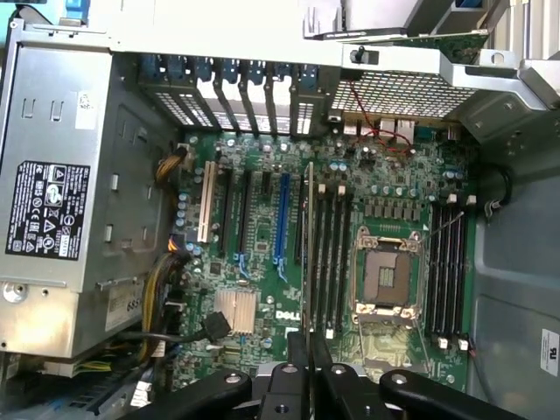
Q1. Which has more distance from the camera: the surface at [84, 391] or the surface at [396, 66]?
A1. The surface at [84, 391].

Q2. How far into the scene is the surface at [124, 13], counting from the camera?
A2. 41.4 cm.

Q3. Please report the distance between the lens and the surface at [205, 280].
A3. 37.2 cm.

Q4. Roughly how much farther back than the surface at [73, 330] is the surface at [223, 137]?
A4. 15.5 cm.

